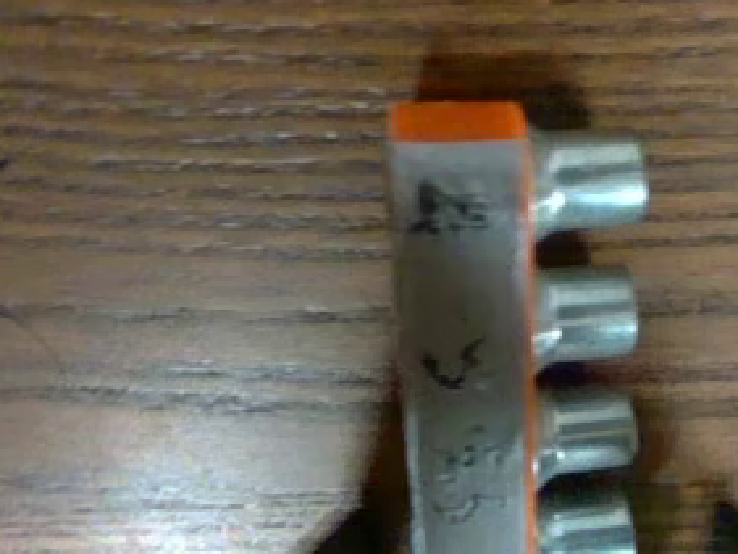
The camera sees the surface at (x=644, y=539) at a depth of 3.7 inches.
Seen from the camera, the surface at (x=686, y=521) lies at a depth of 3.6 inches.
The surface at (x=390, y=521) is at a depth of 3.9 inches.
The vector from the surface at (x=644, y=539) to the surface at (x=366, y=158) has a length of 2.1 inches.
